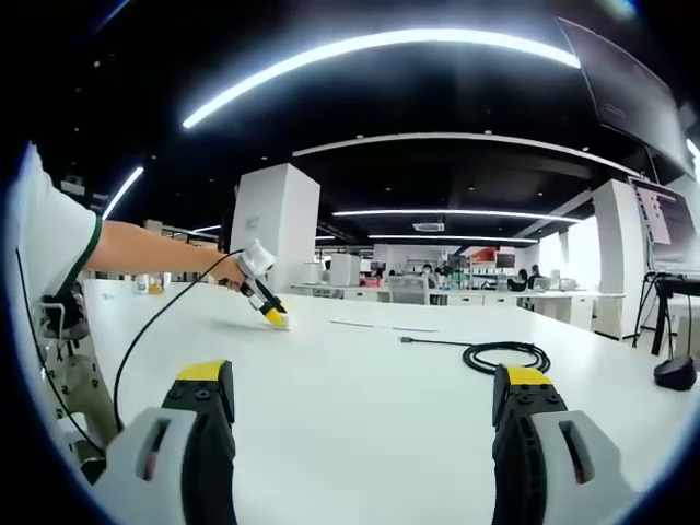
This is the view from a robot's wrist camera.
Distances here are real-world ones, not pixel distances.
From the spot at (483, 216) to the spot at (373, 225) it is two hundred seventy-nine centimetres.
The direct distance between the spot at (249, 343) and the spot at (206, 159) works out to four hundred twelve centimetres.
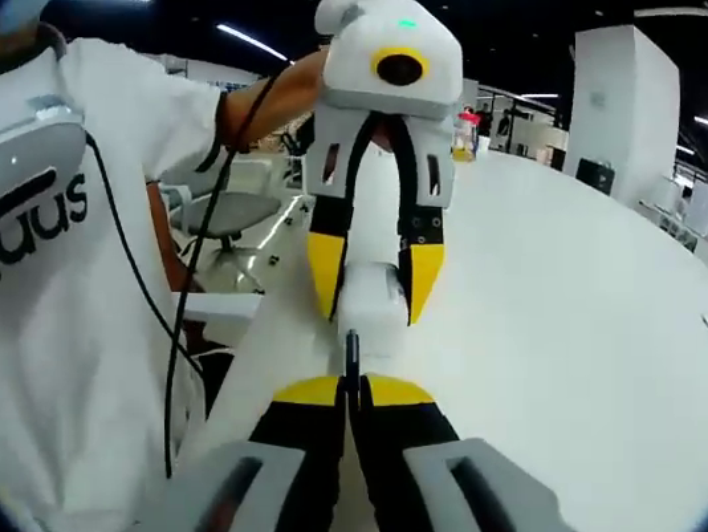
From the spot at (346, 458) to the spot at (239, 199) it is one hundred forty-one centimetres.
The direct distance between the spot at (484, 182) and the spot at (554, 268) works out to forty-three centimetres.
